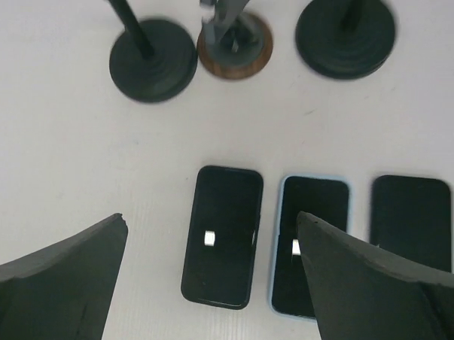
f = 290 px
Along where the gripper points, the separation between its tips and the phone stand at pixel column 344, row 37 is 26 cm.
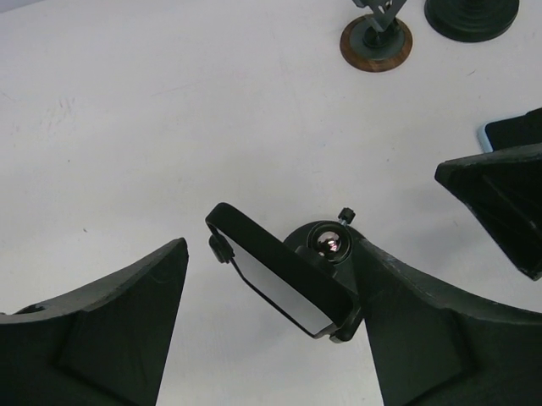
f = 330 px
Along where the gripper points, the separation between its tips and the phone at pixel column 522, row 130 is 22 cm.
